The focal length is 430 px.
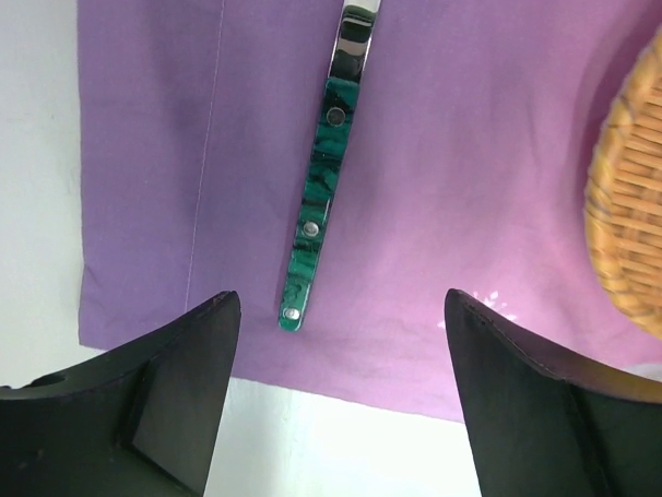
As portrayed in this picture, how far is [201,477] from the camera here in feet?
0.365

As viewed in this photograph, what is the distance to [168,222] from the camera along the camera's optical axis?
0.602 feet

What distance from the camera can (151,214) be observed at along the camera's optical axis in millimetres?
182

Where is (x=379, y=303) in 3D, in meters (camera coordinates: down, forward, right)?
(0.026, 0.200, 0.023)

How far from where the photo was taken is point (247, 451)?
26.0 centimetres

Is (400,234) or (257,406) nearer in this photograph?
(400,234)

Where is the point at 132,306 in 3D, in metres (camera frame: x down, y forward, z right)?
(0.028, 0.207, -0.096)

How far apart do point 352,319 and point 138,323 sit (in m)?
0.106

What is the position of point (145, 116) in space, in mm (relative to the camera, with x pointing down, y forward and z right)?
(-50, 162, -70)

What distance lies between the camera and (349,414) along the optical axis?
239 millimetres

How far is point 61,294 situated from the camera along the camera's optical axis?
0.676 feet

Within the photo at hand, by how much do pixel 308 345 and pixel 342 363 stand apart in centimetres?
2.1

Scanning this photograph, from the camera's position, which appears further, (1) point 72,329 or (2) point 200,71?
(1) point 72,329

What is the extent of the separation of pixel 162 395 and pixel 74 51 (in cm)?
13.3

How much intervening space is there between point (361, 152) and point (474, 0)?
2.47 inches

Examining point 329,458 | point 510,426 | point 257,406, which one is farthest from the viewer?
point 329,458

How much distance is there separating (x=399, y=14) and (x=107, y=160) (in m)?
0.124

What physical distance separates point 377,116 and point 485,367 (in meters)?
0.097

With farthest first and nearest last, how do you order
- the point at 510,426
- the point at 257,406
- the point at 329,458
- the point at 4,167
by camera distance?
the point at 329,458 > the point at 257,406 > the point at 4,167 > the point at 510,426

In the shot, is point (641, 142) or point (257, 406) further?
point (257, 406)

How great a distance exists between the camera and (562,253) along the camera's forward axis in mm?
183

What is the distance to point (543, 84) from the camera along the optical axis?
14.9 centimetres

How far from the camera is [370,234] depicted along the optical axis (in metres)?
0.182
